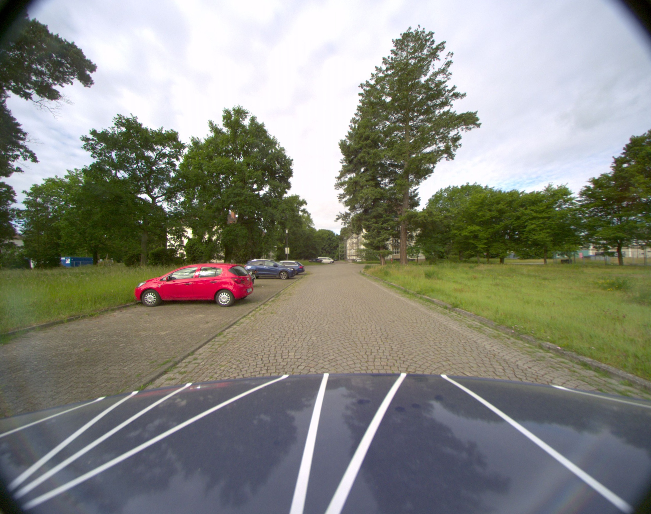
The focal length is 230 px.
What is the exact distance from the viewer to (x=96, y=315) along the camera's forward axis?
268 inches

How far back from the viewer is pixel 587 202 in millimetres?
22799

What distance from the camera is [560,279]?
13079mm

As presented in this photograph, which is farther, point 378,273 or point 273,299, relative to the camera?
point 378,273

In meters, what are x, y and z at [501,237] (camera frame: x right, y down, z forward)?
(26.42, -3.33, 34.51)

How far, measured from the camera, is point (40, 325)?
566 centimetres

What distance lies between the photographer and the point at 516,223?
2926 cm

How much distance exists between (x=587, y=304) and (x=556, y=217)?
1065 inches

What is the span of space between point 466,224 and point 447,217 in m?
13.2

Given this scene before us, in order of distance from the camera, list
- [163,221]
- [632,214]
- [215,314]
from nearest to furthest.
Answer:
[215,314] < [632,214] < [163,221]

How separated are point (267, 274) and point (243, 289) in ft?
32.6

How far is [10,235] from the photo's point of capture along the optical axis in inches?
1339

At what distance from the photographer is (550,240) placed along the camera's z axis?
27696 mm

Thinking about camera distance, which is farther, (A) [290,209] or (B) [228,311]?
(A) [290,209]

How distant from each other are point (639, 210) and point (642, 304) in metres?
21.5

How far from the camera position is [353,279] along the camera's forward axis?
17.9 metres

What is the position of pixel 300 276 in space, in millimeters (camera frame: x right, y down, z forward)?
(-2561, 1647, 22187)

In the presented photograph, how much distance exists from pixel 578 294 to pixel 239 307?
12.8 metres

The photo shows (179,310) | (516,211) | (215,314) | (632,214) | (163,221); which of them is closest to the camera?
(215,314)

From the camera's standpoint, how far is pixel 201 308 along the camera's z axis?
820 cm

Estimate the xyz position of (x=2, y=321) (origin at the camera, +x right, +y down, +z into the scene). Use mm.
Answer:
(-7738, 1486, 5459)

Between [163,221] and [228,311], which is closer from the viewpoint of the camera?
[228,311]

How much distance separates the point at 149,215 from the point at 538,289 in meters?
32.5
